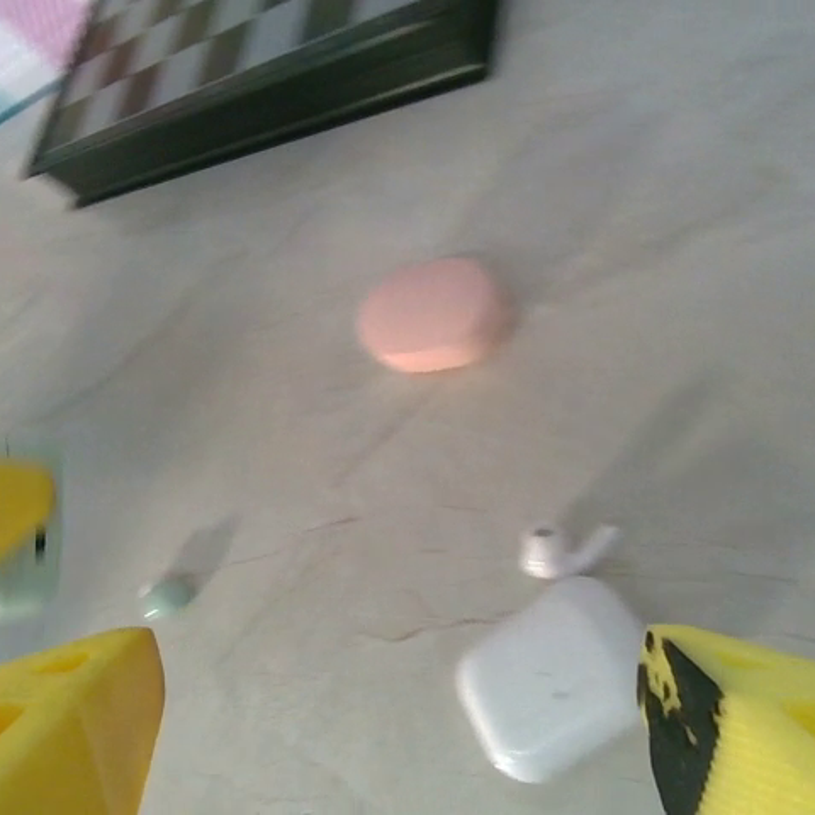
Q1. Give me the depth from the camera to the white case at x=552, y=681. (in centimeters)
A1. approximately 19.1 cm

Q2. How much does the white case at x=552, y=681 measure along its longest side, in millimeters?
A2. approximately 61 mm

